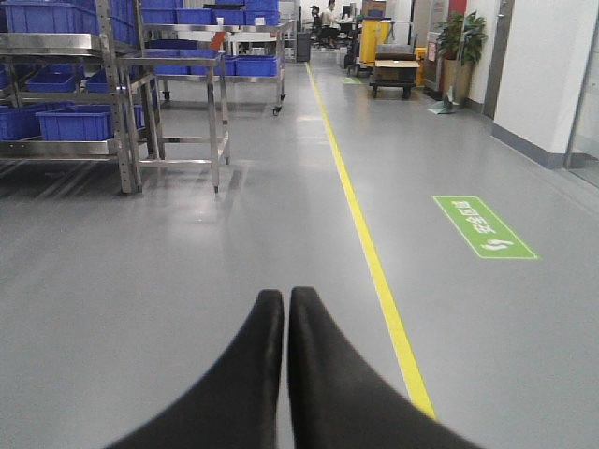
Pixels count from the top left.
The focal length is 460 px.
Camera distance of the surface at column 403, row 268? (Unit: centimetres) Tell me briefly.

Maybe 197 cm.

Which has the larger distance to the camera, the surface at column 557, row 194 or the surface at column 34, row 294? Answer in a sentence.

That's the surface at column 557, row 194.

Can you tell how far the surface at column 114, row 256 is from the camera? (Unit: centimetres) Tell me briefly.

About 206 cm from the camera.

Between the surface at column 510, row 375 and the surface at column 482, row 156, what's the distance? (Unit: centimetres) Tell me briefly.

Close to 242 cm.

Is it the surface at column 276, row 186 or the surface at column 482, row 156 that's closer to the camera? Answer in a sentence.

That would be the surface at column 276, row 186.

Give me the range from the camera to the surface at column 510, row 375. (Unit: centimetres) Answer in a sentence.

Its depth is about 141 cm.

